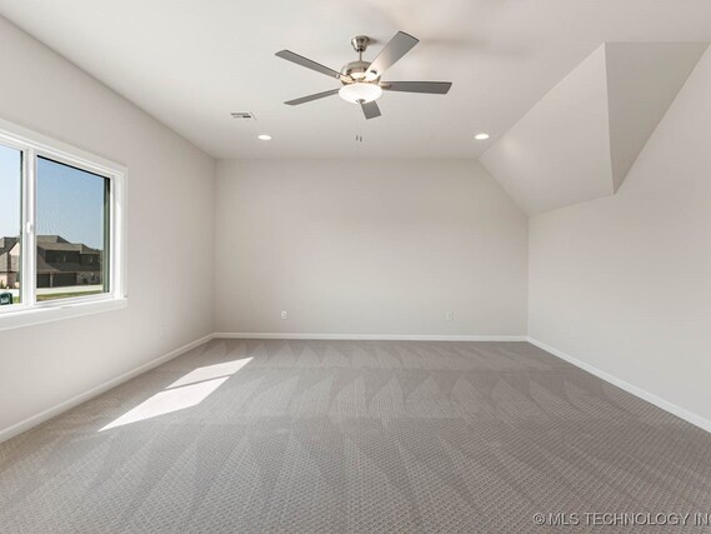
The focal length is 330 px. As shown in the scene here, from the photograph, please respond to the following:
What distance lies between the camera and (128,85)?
3.10 meters

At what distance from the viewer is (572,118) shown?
3.20 meters

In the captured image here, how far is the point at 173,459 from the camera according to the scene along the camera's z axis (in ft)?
7.02

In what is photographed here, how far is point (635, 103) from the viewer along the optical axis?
9.02 feet

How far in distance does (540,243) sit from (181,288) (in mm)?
5235

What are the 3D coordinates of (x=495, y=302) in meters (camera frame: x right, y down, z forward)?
(2.27, 0.57, 5.30)

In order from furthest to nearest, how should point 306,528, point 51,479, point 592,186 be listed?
point 592,186
point 51,479
point 306,528

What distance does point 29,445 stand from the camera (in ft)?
7.50

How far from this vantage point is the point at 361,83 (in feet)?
7.88

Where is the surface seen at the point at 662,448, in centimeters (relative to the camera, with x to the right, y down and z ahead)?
(217, 127, 229)

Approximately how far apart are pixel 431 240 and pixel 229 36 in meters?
3.83

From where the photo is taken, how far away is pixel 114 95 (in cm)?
325

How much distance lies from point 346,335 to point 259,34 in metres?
4.10

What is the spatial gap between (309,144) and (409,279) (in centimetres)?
255

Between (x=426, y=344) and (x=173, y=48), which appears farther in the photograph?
(x=426, y=344)

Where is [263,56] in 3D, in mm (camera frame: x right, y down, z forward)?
(-734, -1674, 2638)

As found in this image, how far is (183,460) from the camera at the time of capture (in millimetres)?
2130

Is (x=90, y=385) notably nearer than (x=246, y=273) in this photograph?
Yes

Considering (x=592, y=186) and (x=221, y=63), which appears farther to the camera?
(x=592, y=186)

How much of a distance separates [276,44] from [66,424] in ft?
10.9

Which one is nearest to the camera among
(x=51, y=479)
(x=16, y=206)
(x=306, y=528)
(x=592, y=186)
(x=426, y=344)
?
(x=306, y=528)

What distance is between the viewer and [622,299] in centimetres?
339

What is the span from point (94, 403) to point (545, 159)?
211 inches
